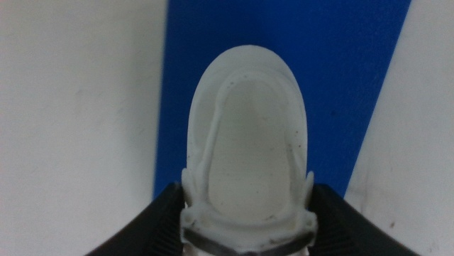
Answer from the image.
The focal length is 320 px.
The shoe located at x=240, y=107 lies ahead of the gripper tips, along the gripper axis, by 17 millimetres.
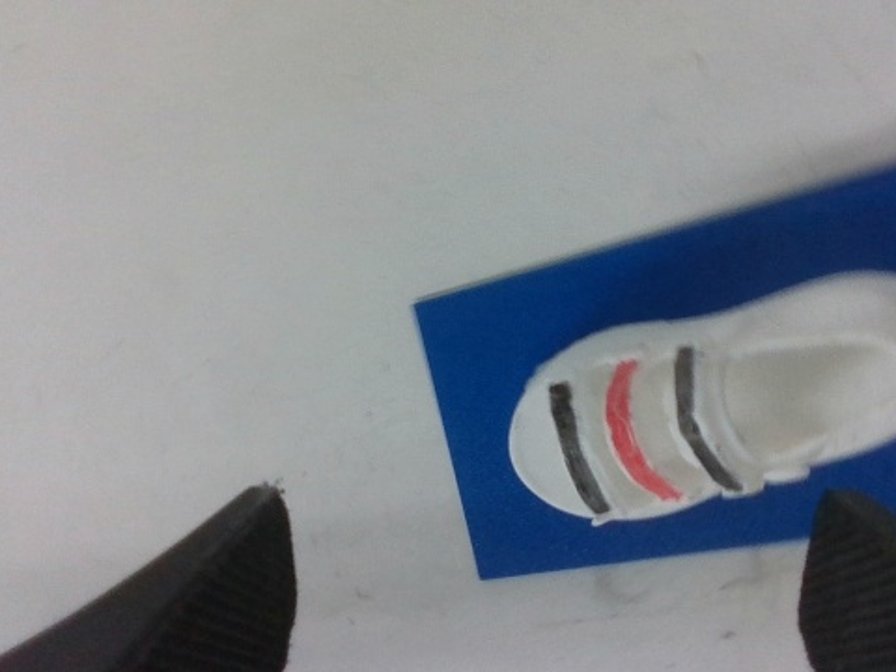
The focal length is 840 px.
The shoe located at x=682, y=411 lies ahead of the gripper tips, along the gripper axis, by 101 millimetres.
